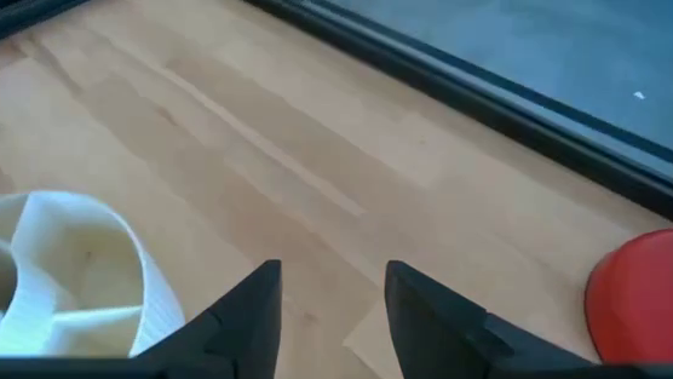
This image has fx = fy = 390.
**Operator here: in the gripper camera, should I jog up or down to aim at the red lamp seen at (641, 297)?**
Direction: down.

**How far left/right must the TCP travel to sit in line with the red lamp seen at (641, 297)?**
21 cm to the right to line up with the red lamp seen at (641, 297).

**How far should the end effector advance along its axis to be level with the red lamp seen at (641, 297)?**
About 12 cm.

